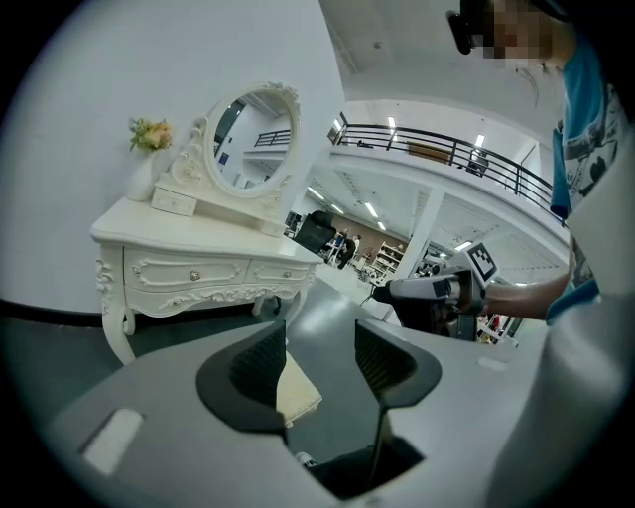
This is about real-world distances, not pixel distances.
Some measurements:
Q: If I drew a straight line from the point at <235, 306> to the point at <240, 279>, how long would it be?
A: around 0.77 m
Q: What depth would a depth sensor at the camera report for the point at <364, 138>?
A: around 2.94 m
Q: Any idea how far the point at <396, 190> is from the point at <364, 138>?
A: around 1.44 m
